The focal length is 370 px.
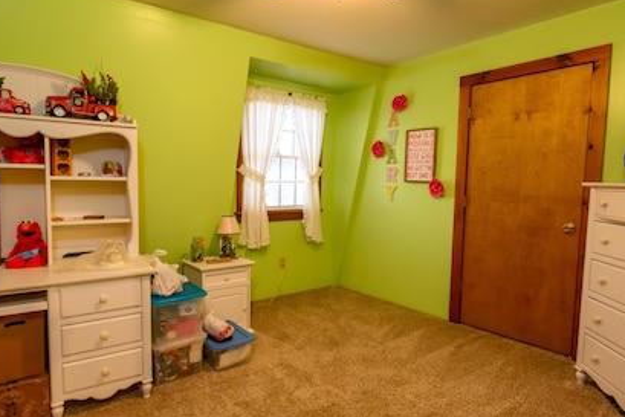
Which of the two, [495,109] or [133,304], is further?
[495,109]

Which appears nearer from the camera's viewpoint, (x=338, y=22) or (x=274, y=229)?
(x=338, y=22)

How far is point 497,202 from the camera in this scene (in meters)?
3.19

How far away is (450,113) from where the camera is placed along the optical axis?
345 cm

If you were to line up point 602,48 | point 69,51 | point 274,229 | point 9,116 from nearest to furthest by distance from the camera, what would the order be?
point 9,116 → point 69,51 → point 602,48 → point 274,229

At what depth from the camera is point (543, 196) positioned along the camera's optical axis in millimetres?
2958

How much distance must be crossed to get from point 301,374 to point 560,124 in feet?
8.22

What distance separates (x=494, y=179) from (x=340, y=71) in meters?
1.64

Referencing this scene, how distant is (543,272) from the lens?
2.99 metres

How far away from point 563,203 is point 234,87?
2555 millimetres

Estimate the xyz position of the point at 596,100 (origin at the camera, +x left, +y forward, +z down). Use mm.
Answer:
(-1847, 2722, -716)

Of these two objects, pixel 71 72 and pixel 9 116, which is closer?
pixel 9 116

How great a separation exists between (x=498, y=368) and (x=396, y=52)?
266cm

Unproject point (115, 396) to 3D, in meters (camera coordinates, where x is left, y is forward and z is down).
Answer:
(1.14, 2.01, 1.08)

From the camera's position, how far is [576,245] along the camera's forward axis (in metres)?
2.83

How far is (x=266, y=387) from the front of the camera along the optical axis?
2.23m

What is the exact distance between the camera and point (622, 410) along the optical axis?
219 cm

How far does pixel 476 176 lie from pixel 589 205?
0.87m

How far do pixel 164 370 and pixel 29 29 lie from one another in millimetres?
2191

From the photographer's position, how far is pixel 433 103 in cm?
356

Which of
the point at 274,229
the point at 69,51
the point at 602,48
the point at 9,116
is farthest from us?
the point at 274,229

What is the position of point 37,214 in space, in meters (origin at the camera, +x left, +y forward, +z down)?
(1.72, 2.13, 0.04)

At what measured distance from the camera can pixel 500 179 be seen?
3172 millimetres
